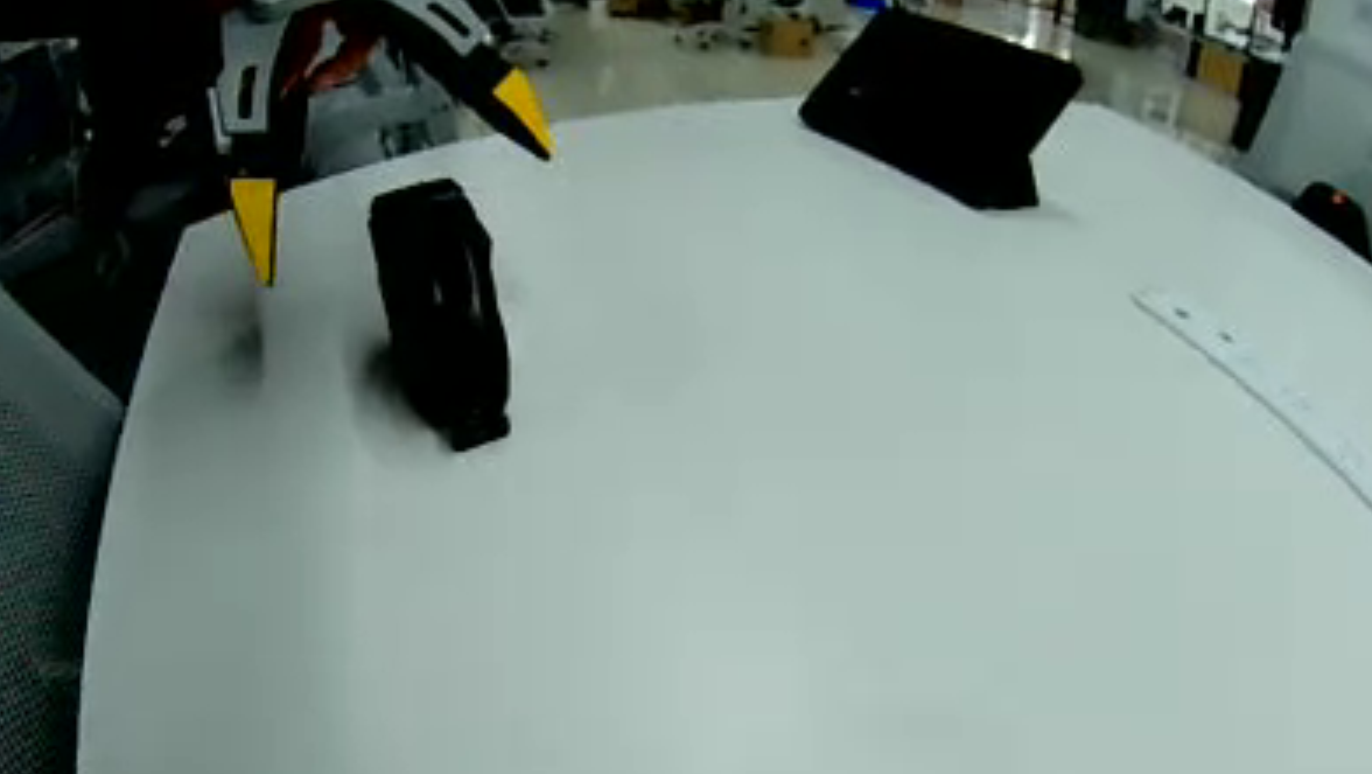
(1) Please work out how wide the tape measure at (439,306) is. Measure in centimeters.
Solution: 4.7
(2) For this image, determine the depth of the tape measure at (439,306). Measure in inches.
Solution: 11.3
